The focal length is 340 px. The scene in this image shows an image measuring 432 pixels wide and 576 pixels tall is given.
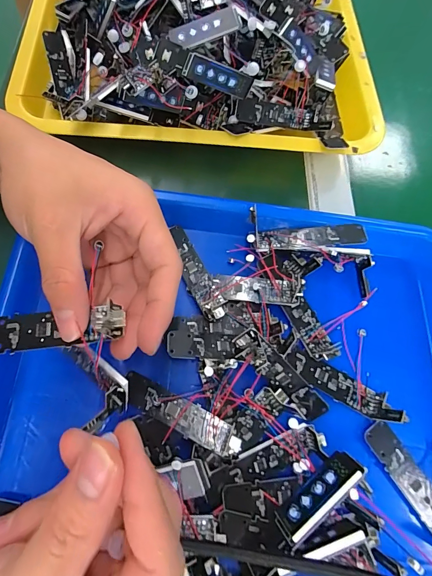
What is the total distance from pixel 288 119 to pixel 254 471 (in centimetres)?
27.0

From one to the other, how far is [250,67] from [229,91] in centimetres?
2.1

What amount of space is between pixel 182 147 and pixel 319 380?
22.2 centimetres

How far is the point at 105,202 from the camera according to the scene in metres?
0.158

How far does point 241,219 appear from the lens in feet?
0.868

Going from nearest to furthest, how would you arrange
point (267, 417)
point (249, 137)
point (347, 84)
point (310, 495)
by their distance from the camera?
point (310, 495)
point (267, 417)
point (249, 137)
point (347, 84)

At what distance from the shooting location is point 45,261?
5.72 inches

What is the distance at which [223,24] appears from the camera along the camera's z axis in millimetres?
222

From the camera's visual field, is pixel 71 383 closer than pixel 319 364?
Yes

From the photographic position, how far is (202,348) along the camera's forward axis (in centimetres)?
23.7

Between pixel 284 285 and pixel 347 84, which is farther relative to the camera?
pixel 347 84

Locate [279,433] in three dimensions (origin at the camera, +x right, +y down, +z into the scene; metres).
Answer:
(0.036, 0.087, 0.239)

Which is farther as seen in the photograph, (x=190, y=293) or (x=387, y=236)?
(x=387, y=236)

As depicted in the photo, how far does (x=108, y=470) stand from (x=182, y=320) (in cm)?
13.6

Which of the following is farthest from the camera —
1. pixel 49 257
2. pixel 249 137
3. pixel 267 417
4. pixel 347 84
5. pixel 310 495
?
pixel 347 84

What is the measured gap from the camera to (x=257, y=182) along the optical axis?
334 mm

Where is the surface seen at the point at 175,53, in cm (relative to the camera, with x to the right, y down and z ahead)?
(-2.9, -17.5, 22.3)

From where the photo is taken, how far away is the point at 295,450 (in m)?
0.241

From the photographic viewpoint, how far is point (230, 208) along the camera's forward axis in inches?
10.16

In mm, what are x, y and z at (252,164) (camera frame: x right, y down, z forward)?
(33, -122, 320)

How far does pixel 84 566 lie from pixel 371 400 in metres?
0.204

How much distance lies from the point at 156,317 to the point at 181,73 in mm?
192

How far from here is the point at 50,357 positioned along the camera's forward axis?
0.737 feet
